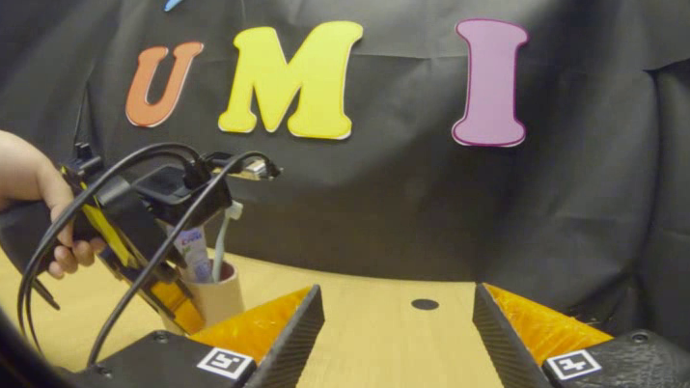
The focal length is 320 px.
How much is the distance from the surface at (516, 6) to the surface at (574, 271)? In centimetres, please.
71.3
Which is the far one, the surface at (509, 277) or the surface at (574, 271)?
surface at (509, 277)
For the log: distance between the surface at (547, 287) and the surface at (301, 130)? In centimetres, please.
70.6
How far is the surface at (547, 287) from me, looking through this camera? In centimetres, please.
57.7
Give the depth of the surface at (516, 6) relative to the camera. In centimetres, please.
49.2
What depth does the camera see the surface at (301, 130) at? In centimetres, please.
69.1
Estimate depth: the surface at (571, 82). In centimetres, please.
49.0
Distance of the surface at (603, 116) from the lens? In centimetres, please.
46.9
